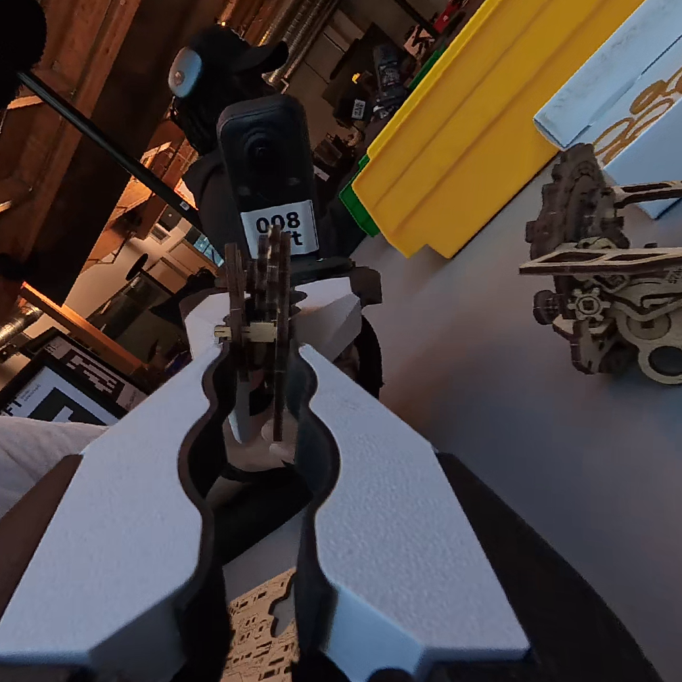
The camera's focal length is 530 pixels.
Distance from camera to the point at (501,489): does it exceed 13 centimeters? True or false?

true

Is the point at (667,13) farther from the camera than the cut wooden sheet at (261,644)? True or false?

true

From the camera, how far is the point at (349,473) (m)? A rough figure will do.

0.09 meters

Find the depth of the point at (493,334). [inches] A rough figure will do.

12 inches

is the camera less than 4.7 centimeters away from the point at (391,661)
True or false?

false

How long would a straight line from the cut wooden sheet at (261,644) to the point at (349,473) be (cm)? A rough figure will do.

23 centimeters

